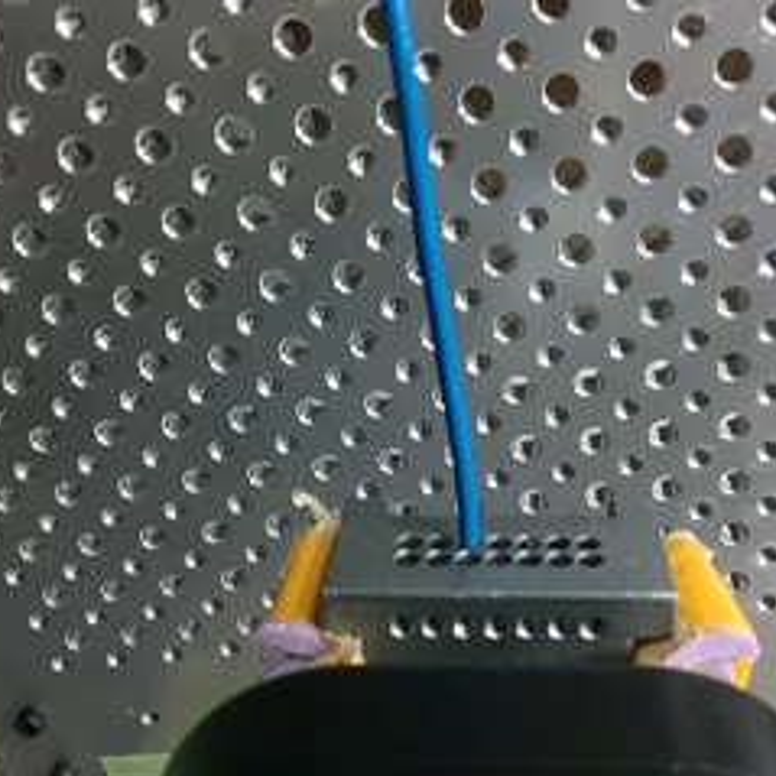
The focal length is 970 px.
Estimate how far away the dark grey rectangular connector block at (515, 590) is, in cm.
11.5
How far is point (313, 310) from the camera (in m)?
0.265
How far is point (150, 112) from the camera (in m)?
0.236
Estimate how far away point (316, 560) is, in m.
0.128
